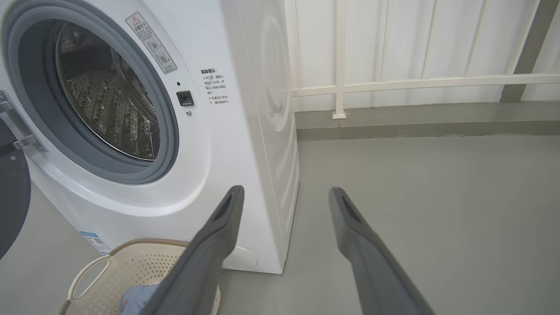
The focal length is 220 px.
[request] I'd like to know which is nearer the camera: the point at (444, 296) or the point at (323, 134). Answer in a sentence.
[reply] That's the point at (444, 296).
[request] Give me the depth of the point at (467, 22). Give it in mm. Tell me briefly.
[reply] Depth: 826 mm.
[request] The point at (188, 183) or the point at (176, 117): which one is nearer the camera? Tell me briefly.
[reply] the point at (176, 117)
